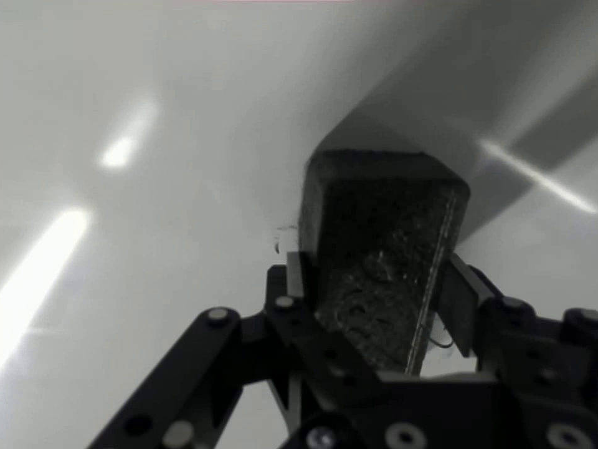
estimated depth of the black block-shaped eraser at pixel (385, 231): 14.3 cm
which nearer point (484, 219) vs point (395, 181): point (395, 181)
point (204, 241) distance from viewpoint: 18.7 cm
d(point (484, 219), point (182, 88)): 14.0 cm
depth of point (412, 357): 16.1 cm
